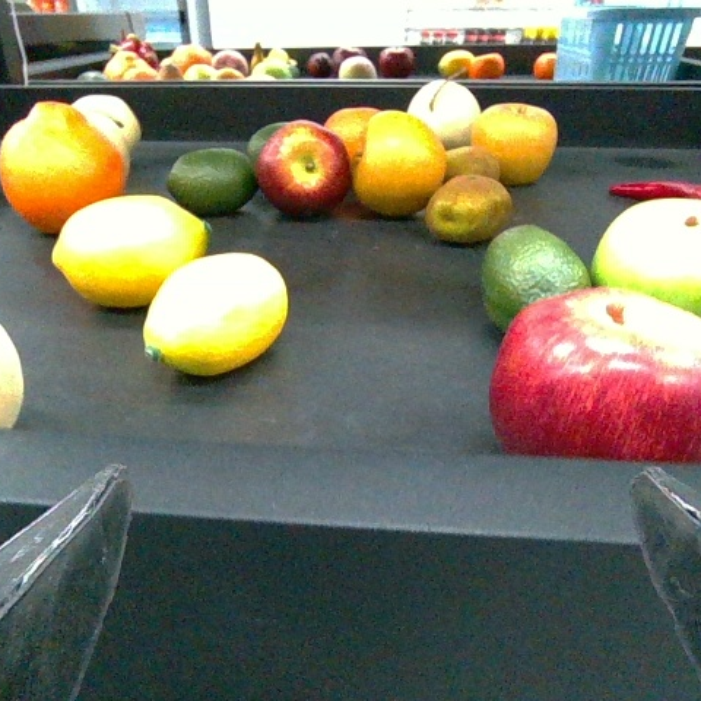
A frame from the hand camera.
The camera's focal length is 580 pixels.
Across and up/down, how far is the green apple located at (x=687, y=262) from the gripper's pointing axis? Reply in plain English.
To line the gripper up with the green apple located at (x=687, y=262) in its own frame, it should move 16.5 cm to the right and 3.0 cm down.
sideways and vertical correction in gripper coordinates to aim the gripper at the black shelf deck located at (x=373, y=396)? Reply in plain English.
Move the gripper 1.4 cm to the right and 9.3 cm down.
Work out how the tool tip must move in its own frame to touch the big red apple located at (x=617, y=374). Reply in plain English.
The fingertips will meet the big red apple located at (x=617, y=374) after a gripper-frame move of 8.4 cm to the right, 2.8 cm down and 8.3 cm forward.
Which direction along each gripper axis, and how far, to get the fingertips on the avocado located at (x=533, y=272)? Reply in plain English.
The TCP reaches the avocado located at (x=533, y=272) after a tool-frame translation of 9.9 cm to the right, 4.4 cm down and 21.2 cm forward.
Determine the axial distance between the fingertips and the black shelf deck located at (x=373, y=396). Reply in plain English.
Approx. 16.7 cm.
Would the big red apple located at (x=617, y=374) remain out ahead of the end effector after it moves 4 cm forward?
Yes.
